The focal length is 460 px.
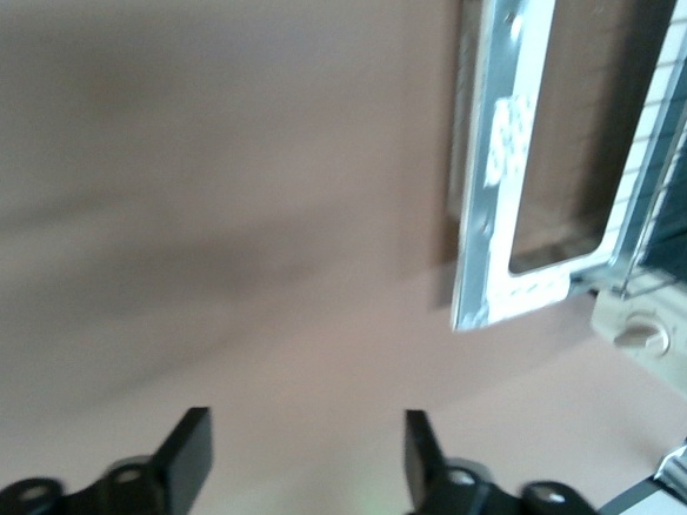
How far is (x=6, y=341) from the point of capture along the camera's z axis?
0.24m

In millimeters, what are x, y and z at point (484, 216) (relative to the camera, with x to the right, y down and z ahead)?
(89, -26, 288)

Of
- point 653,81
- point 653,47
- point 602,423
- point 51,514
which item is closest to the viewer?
point 51,514

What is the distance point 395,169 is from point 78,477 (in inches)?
11.63

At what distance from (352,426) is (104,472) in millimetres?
194

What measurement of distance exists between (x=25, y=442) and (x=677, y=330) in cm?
45.6

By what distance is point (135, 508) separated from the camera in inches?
3.46

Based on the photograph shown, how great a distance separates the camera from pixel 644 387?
0.62 metres

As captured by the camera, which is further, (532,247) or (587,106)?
(532,247)

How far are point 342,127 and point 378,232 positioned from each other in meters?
0.08

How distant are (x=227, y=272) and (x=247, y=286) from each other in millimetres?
17

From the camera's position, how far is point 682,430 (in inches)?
31.15

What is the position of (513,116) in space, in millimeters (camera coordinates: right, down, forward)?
(97, -80, 258)

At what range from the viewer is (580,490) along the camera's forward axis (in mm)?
728

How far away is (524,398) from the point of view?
496 millimetres

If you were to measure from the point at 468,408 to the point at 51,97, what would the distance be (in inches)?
16.93

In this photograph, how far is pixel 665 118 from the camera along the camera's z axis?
0.995 feet

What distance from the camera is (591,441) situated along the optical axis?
64.2 cm

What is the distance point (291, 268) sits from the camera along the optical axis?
0.29 m

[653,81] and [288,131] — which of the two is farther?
[653,81]

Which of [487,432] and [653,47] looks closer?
[653,47]

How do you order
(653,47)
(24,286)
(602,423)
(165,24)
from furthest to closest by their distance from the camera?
(602,423) > (653,47) > (24,286) > (165,24)

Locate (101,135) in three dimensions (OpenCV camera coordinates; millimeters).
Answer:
(-113, -57, 211)
